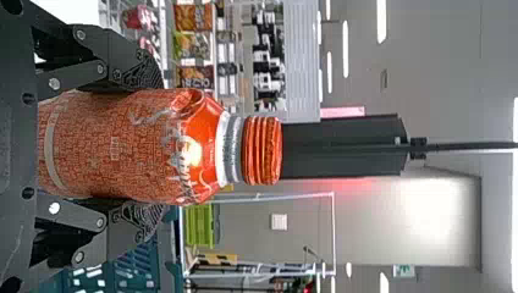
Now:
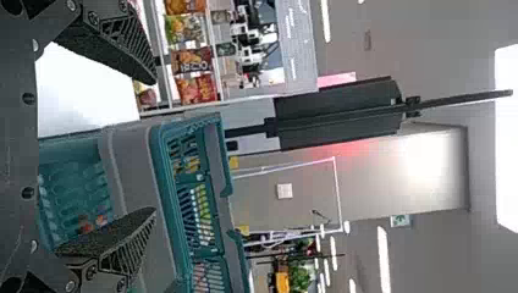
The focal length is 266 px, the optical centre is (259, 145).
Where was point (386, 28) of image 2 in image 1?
[403, 68]
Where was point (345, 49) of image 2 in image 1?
[361, 85]
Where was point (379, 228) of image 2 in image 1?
[382, 276]
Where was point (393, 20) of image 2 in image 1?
[411, 60]
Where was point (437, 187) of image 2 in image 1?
[446, 240]
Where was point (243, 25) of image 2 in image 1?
[265, 53]
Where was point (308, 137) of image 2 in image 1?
[304, 168]
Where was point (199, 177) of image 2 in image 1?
hidden
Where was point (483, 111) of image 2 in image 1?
[499, 163]
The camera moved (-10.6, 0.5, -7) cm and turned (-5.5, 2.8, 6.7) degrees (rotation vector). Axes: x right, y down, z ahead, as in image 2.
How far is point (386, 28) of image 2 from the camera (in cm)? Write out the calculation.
Match in image 1: (403, 68)
Lens distortion: small
Without the rotation = (403, 68) rotated by (5.5, -2.8, -6.7) degrees = (380, 26)
Parallax in x = 380 - 386 = -6 px, too small to triangulate
Depth by eye ≈ 326.4 cm
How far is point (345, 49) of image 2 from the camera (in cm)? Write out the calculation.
Match in image 1: (361, 85)
Lens distortion: small
Without the rotation = (361, 85) rotated by (5.5, -2.8, -6.7) degrees = (340, 48)
Parallax in x = 340 - 345 = -5 px, too small to triangulate
Depth by eye ≈ 450.5 cm
